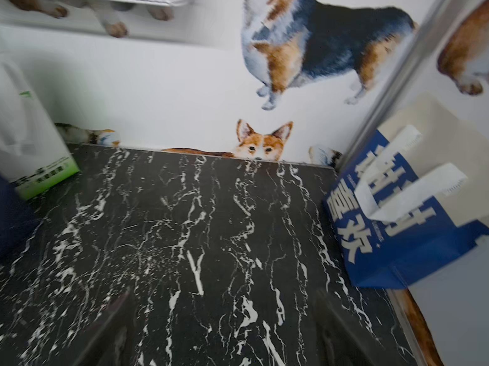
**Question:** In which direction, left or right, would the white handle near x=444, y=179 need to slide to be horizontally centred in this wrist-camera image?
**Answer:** left

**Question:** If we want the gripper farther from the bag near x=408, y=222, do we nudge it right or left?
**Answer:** left

